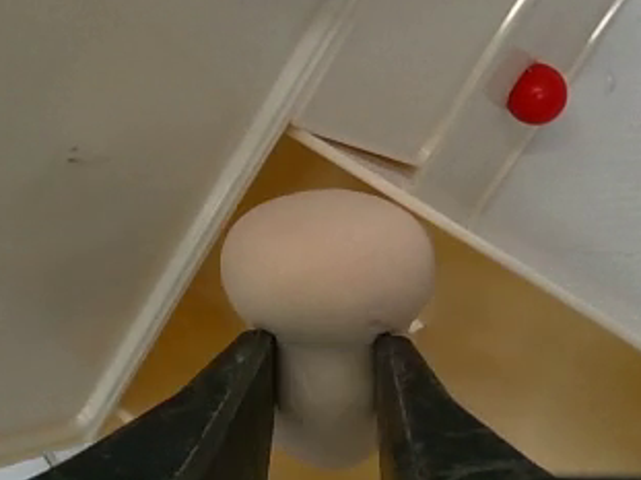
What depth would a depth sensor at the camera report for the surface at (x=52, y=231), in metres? 0.126 meters
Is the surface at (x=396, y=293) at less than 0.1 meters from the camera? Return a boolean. False
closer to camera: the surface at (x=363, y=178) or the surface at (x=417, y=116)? The surface at (x=363, y=178)
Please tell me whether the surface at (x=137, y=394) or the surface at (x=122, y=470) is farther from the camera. The surface at (x=137, y=394)
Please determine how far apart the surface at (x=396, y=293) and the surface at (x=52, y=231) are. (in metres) 0.056 meters
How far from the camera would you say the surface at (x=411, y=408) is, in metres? 0.103 meters
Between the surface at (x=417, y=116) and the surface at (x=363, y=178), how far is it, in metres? 0.054 meters
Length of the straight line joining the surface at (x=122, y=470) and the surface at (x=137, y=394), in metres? 0.099 meters
